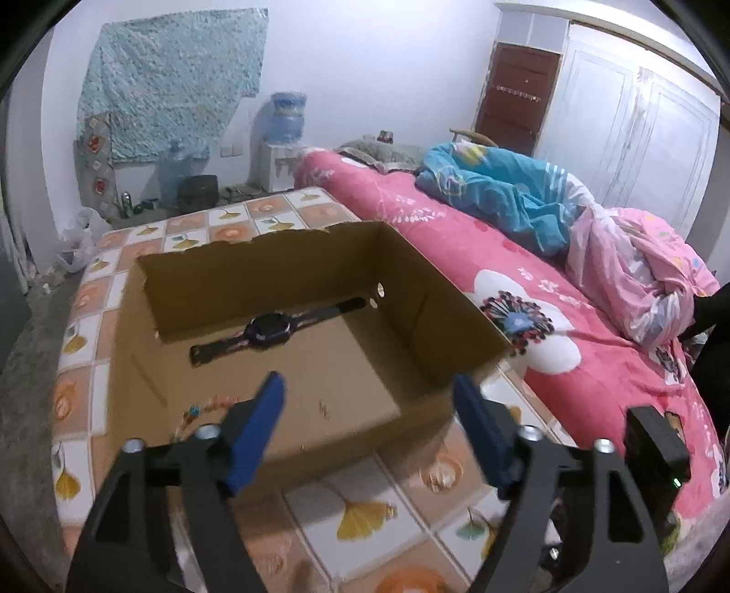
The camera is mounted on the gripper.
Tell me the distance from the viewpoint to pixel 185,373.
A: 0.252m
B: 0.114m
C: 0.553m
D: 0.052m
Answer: A
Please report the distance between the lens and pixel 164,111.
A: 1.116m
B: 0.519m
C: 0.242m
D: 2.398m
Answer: A
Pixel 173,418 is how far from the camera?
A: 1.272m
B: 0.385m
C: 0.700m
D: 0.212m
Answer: D
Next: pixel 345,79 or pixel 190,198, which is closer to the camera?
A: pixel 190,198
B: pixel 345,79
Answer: A
